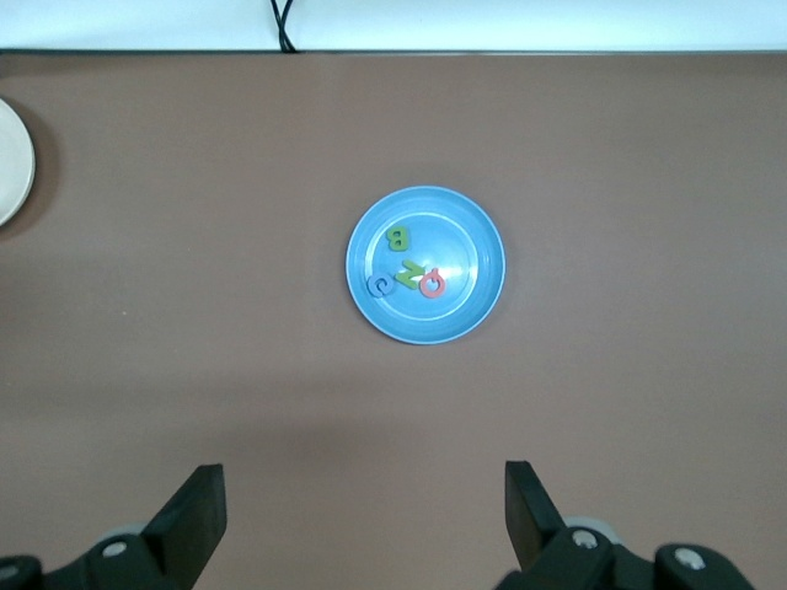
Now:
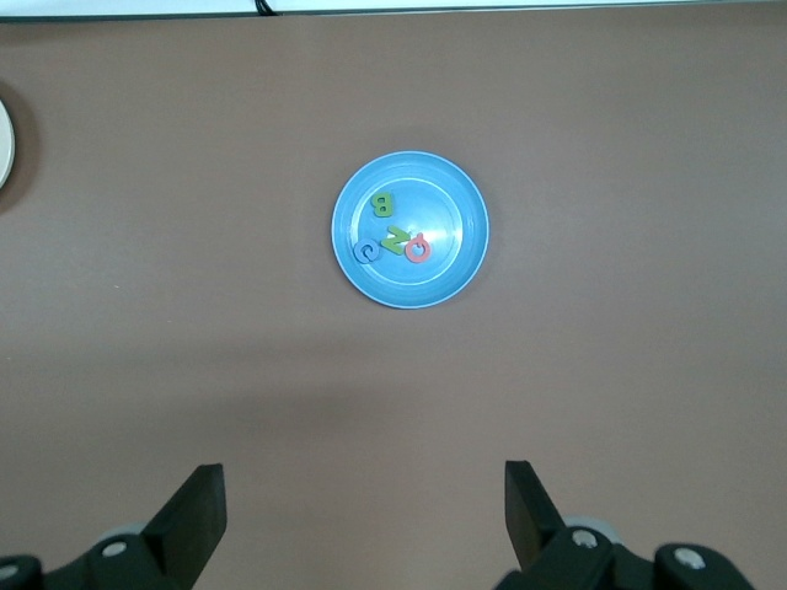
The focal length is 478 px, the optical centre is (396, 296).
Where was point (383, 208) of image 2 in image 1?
[398, 242]
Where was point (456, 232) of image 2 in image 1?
[472, 268]
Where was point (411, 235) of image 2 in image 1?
[426, 270]
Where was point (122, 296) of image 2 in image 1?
[129, 324]
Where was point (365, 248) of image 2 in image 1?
[379, 282]
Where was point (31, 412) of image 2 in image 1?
[26, 441]
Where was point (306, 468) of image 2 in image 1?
[310, 510]
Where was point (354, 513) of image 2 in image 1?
[359, 559]
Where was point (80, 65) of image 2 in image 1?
[105, 96]
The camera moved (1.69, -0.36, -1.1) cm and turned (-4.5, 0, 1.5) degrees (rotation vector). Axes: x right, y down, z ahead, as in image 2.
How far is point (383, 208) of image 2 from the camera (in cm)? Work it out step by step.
Match in image 1: (398, 242)
Lens distortion: small
Corrected for the turn = (398, 242) rotated by (4.5, 0, -1.5) degrees = (396, 204)
Parallax in x = 396 − 383 = 13 px
Pixels from centre = 396 − 396 = 0 px
Depth = (focal length × move right − pixels from centre × move ahead) / parallax = (478 × 1.69 − 0 × (-1.1)) / 13 = (807.82 − 0) / 13 = 807.82 / 13 = 62.1 cm
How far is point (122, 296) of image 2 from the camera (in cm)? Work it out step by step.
Match in image 1: (129, 324)
Lens distortion: small
Corrected for the turn = (129, 324) rotated by (4.5, 0, -1.5) degrees = (130, 293)
Parallax in x = 130 − 122 = 8 px, too small to triangulate
Estimated depth ≈ 62.4 cm
